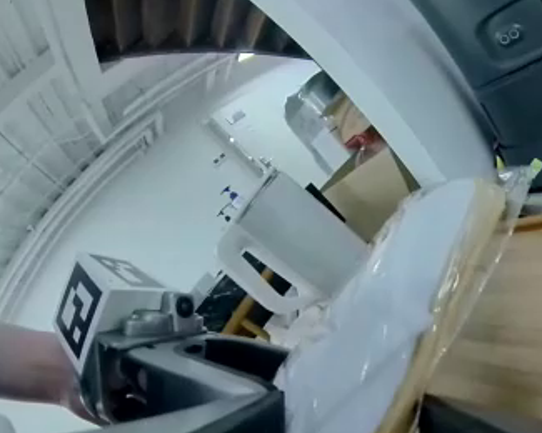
1. Depth estimate for the surface at [416, 147], please. I need it in mm.
602 mm
2. Tell me the distance from the viewpoint to the surface at [409, 150]. I need it in mm.
623 mm
3. Of the surface at [276, 233] and the surface at [249, 152], which one is farther from the camera?
The surface at [249, 152]
4. Verify: the surface at [294, 160] has smaller depth from the camera than the surface at [142, 367]. Answer yes or no.
No
5. Tell me the distance from the viewpoint to the surface at [185, 192]. I need it in mm.
3247 mm
